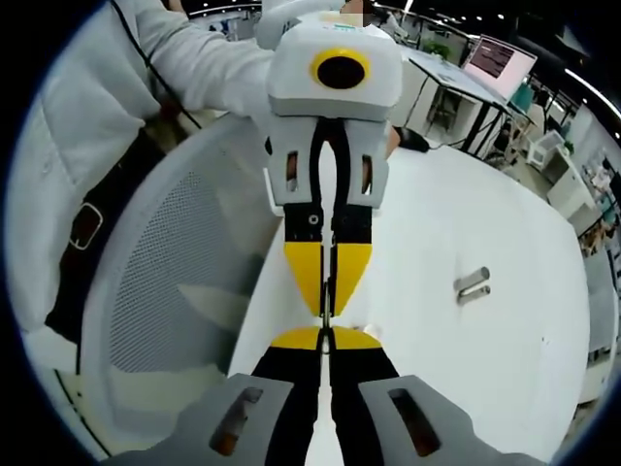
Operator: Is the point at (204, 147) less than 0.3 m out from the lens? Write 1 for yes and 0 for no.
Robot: 1
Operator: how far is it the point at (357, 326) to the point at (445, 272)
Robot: ~0.161 m
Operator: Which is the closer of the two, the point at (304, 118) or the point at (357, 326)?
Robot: The point at (304, 118)
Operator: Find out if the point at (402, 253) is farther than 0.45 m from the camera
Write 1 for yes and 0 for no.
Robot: 0
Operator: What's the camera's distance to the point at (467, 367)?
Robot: ~0.194 m
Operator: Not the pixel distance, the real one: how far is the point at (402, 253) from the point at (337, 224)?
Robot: ~0.203 m
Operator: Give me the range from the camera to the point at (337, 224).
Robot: ~0.115 m
